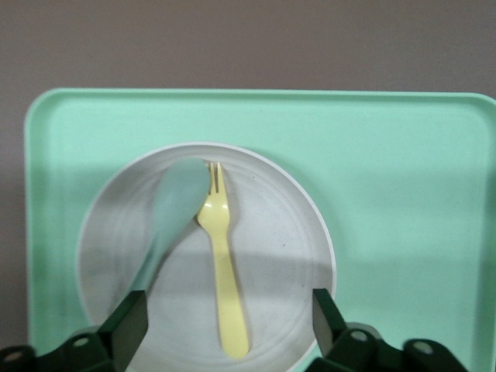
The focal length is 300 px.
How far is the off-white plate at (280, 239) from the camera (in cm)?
22.0
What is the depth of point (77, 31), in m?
0.24
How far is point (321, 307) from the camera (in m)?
0.13
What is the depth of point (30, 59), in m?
0.25
